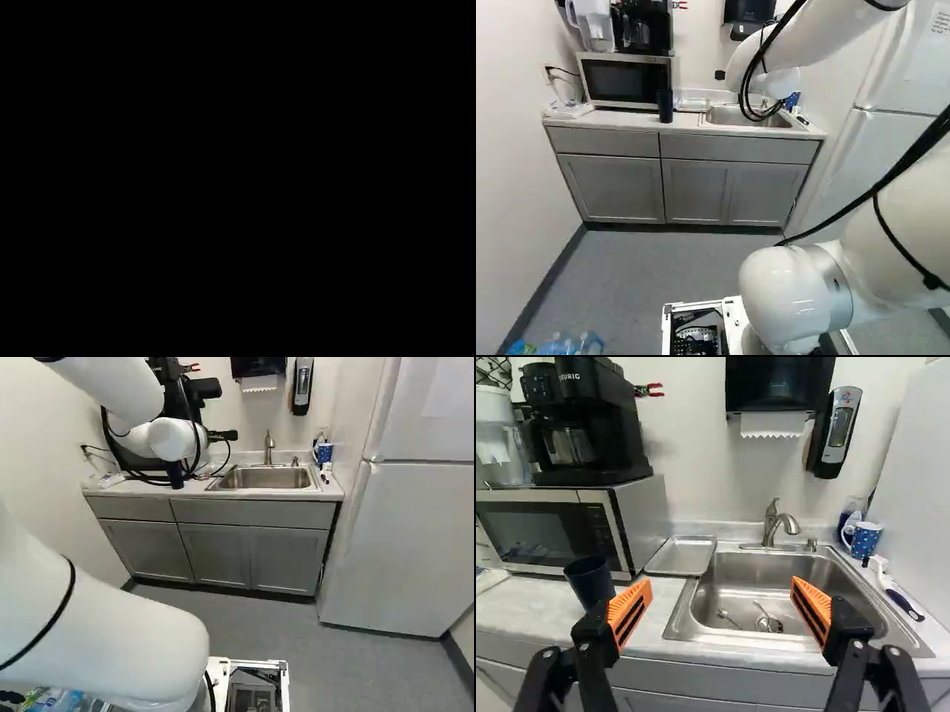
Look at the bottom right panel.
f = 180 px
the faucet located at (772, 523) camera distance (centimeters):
73.2
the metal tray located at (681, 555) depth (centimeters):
77.6
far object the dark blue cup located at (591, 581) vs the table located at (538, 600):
table
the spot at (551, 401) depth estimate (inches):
17.4
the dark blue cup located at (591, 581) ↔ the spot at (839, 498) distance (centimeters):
98.2
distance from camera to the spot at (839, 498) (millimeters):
813
